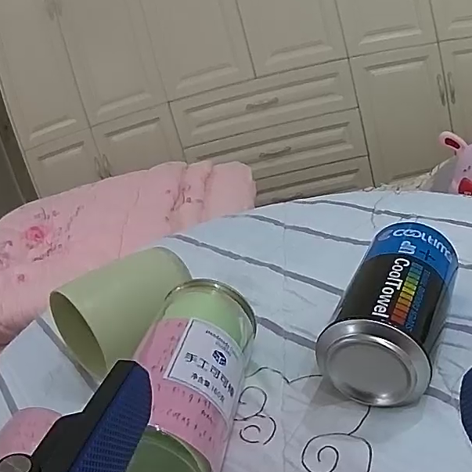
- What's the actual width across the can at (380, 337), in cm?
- about 5.6 centimetres
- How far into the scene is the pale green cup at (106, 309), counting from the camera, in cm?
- about 32.3 centimetres
